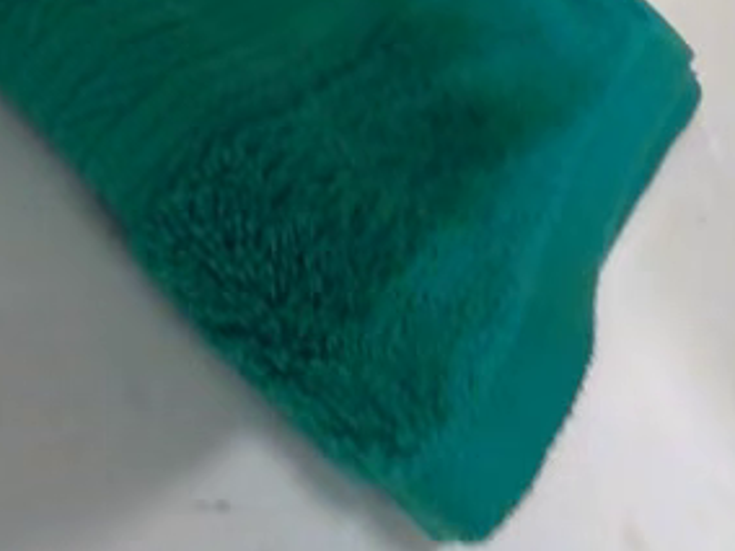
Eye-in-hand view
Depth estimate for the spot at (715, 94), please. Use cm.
Approximately 32.2 cm.

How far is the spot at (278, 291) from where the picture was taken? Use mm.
Approximately 175 mm.

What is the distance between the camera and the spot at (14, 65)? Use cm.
Approximately 16.3 cm.

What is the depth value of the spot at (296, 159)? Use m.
Approximately 0.189 m.

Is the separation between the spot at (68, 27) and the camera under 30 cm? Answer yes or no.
Yes.

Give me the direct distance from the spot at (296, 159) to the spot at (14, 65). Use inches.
Approximately 2.1 in.

